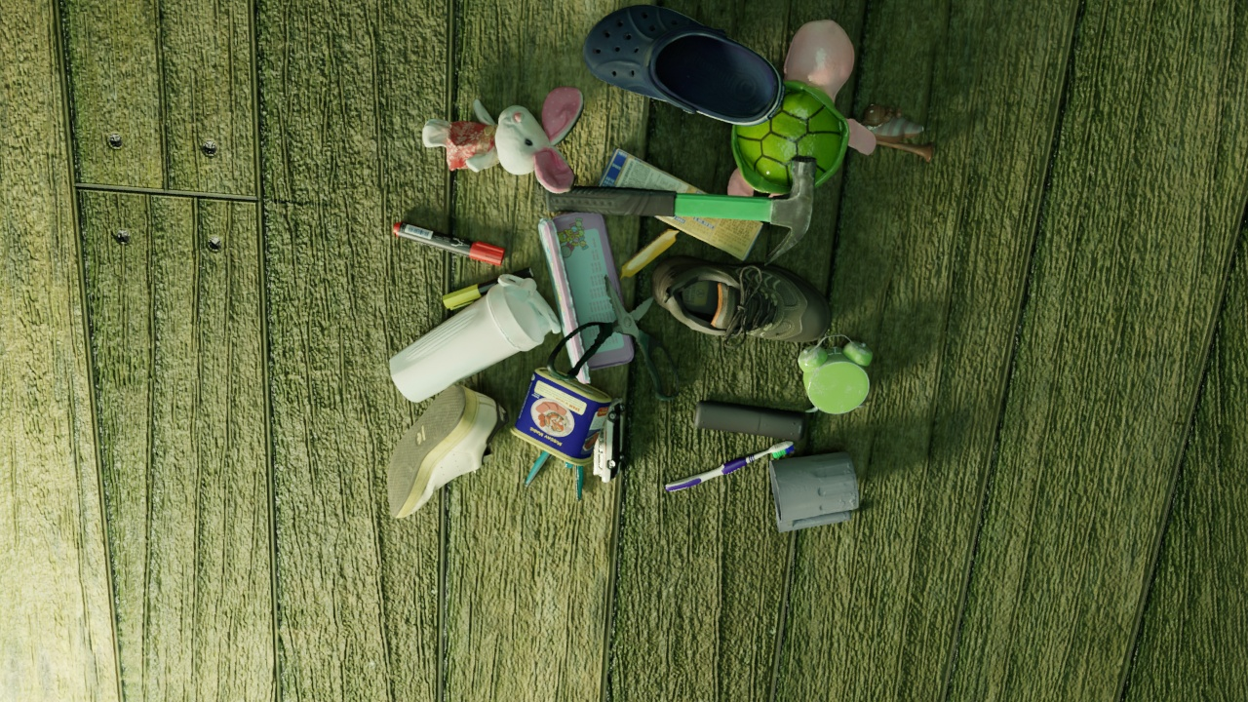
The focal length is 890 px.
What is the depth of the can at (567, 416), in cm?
118.7
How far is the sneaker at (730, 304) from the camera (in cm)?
110.6
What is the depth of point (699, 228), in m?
1.095
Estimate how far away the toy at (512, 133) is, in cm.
109.7
